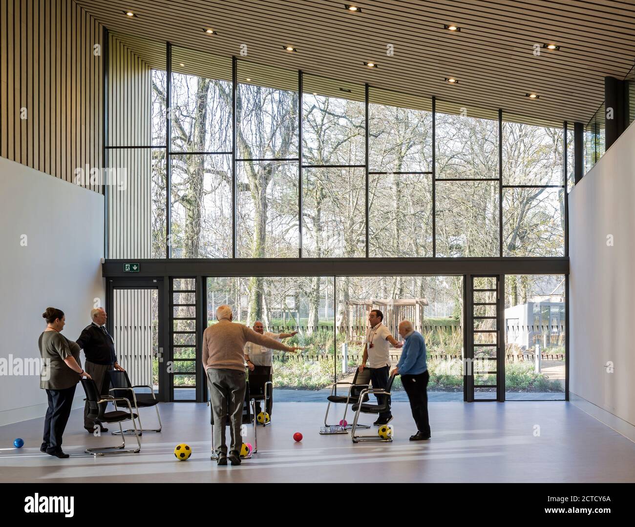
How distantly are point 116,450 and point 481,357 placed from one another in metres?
6.64

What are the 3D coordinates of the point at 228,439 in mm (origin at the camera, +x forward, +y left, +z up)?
(7547, 1020, -2021)

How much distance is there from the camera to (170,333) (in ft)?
38.5

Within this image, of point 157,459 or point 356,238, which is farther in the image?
point 356,238

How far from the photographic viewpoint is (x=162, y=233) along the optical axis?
468 inches

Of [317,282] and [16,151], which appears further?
[317,282]

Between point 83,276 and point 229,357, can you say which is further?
point 83,276

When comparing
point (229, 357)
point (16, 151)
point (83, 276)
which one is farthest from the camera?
point (83, 276)

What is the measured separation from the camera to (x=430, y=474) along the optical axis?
6.03 meters

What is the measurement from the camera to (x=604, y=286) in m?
9.12

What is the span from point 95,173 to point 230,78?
2980 mm

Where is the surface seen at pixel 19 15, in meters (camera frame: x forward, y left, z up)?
(9.63, 4.35, 3.63)

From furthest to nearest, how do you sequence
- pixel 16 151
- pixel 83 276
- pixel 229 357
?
pixel 83 276 > pixel 16 151 > pixel 229 357

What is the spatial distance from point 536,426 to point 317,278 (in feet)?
14.9

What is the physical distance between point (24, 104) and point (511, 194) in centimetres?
807

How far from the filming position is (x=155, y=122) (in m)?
12.1

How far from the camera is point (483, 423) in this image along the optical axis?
9.05 m

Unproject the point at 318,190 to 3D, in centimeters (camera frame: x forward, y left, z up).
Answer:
(1181, -1, 132)

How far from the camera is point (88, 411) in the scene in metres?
7.62

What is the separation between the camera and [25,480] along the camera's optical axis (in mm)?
5961

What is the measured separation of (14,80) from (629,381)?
9.18 meters

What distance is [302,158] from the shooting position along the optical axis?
11.8 meters
